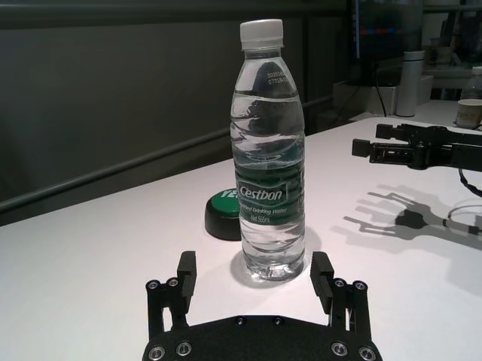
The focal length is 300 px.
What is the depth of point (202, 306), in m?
0.271
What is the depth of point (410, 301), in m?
0.255
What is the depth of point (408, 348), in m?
0.218
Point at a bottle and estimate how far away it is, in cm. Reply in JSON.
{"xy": [266, 110], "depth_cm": 23.3}
